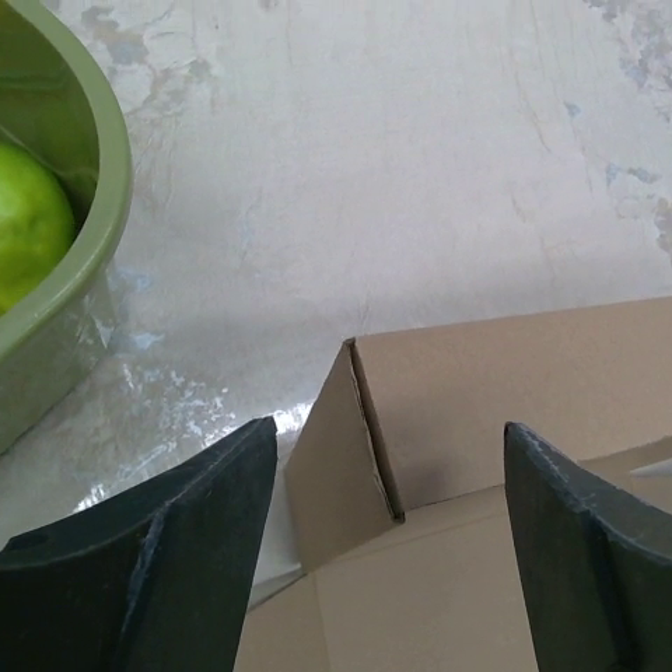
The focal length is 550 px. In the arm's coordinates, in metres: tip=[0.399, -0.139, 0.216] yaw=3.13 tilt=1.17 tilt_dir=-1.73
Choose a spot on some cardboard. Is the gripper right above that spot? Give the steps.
Cardboard: pixel (410, 588)
Spot straight below the gripper: (354, 445)
Offset right in the picture ≈ 0.081 m
Offset up in the picture ≈ -0.067 m
Picture right, in the arm's axes = (cos(yaw), sin(yaw)) = (cos(3.13), sin(3.13)) = (-1.000, 0.012)
Picture up, in the arm's axes = (-sin(yaw), cos(yaw)) = (-0.012, -1.000)
Move = offset right × picture right + offset up × picture up = 0.081 × (-1.000, 0.012) + (-0.067) × (-0.012, -1.000) = (-0.080, 0.068) m
Target = tip + move = (0.399, -0.139) + (-0.080, 0.068) = (0.319, -0.071) m
Length of the move = √((-0.080)² + 0.068²) = 0.105 m
Lined up (within 0.02 m)? 0.105 ≥ 0.02, so no
